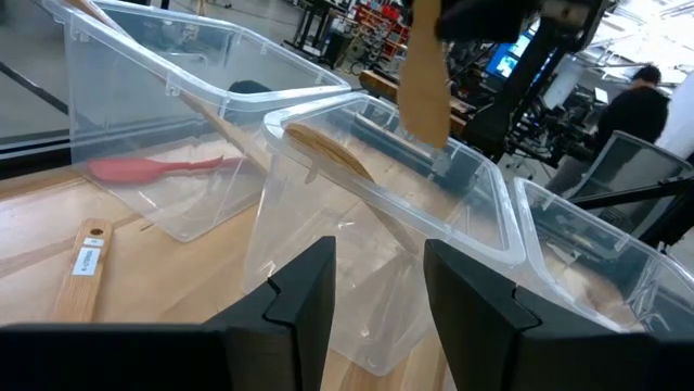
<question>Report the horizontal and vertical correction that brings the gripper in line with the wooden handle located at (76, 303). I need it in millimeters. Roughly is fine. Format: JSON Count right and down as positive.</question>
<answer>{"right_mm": -194, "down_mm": 91}</answer>
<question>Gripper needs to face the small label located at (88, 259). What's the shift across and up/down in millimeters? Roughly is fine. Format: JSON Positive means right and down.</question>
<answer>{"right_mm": -208, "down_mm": 78}</answer>
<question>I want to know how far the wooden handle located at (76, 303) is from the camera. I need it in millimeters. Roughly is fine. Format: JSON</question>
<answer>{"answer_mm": 234}</answer>
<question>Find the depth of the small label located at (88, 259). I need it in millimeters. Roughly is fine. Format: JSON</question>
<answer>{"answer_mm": 263}</answer>
